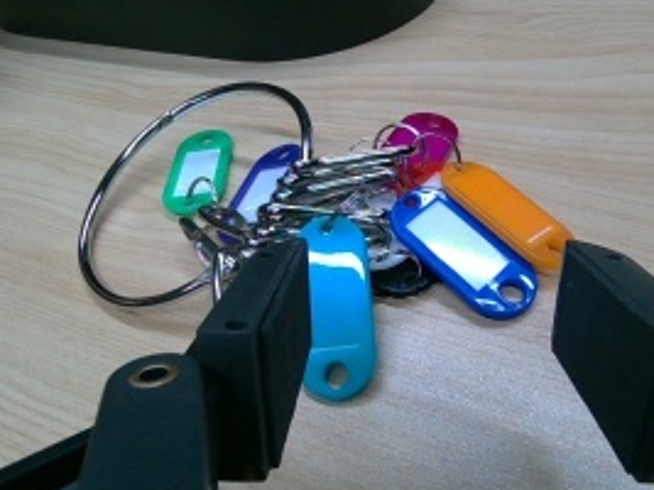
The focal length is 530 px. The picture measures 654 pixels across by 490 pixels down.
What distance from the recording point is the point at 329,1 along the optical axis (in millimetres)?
233

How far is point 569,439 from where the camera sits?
0.114m

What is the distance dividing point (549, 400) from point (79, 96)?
0.807 feet

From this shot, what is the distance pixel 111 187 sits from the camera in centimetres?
21.3

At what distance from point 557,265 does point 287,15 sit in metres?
0.163

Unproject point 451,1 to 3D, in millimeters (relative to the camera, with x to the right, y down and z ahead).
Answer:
(63, -122, 264)

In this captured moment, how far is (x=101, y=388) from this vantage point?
0.151 m

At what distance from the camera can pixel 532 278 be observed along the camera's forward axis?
138mm

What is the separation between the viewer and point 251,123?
0.224m

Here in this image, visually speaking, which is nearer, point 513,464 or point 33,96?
point 513,464

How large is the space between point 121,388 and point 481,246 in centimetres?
10.4

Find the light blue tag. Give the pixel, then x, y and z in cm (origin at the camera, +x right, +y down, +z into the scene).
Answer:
(339, 300), at (0.4, 1.4, 13.6)

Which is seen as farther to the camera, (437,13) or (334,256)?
(437,13)

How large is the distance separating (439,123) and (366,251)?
7.8 centimetres

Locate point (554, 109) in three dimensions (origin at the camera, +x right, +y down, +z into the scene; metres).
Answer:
(0.086, -0.051, 0.193)

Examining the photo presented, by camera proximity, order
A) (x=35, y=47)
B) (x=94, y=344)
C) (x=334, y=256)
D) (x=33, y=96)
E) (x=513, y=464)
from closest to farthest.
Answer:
(x=513, y=464)
(x=334, y=256)
(x=94, y=344)
(x=33, y=96)
(x=35, y=47)

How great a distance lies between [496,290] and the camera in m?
0.138

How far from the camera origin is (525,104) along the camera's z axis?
7.78 inches
